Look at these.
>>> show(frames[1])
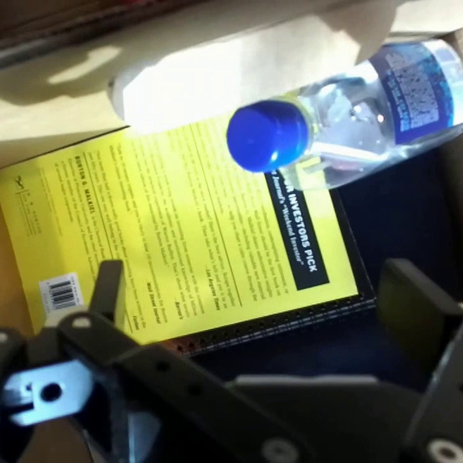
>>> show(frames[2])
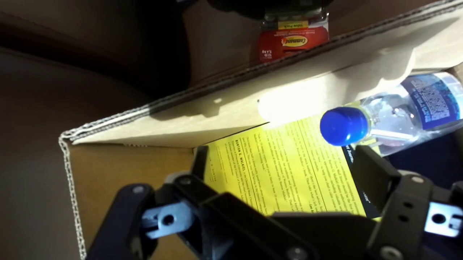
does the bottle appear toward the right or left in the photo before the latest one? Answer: Right
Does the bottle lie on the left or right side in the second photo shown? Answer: Right
